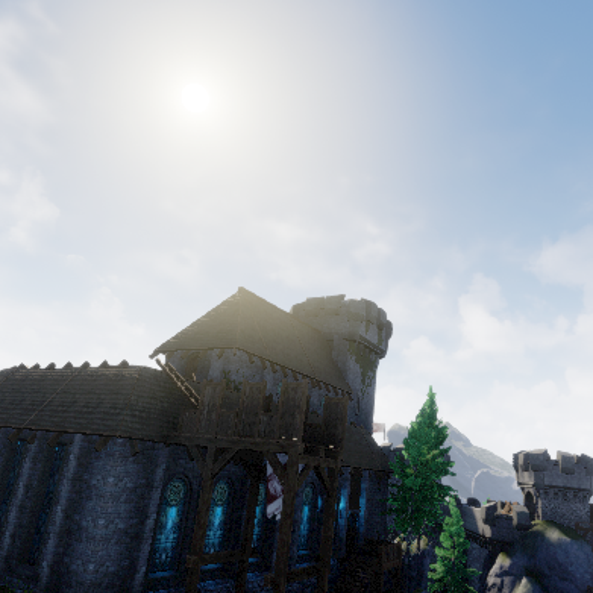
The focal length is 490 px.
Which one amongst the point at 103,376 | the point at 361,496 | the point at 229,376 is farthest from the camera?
the point at 361,496

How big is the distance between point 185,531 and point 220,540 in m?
2.69

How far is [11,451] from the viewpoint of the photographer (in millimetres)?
22811

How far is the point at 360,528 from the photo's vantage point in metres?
34.4

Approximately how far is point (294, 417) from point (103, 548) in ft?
28.7

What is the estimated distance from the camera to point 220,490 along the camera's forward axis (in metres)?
23.6

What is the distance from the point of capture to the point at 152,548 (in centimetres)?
1987

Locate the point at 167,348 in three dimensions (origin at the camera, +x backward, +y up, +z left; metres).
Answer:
(-32.67, -3.65, 8.40)

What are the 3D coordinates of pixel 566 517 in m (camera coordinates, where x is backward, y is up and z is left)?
(-47.04, -22.99, -27.77)

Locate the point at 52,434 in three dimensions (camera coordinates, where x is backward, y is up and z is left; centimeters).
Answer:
(-2144, -611, 1043)

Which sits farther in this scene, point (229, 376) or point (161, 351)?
point (161, 351)

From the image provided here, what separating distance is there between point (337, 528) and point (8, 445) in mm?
20528

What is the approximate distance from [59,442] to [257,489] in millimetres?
8468

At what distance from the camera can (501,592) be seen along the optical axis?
1713 inches

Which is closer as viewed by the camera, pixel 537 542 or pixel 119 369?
pixel 119 369

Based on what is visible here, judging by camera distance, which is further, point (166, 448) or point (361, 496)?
point (361, 496)

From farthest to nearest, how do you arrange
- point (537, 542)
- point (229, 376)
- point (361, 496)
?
point (537, 542) → point (361, 496) → point (229, 376)

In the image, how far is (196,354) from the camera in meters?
31.7

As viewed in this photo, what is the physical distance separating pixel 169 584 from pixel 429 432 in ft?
87.5

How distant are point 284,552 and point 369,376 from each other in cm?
3031

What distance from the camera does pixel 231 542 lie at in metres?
23.8

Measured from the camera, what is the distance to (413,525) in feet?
113

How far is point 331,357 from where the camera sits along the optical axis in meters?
42.5
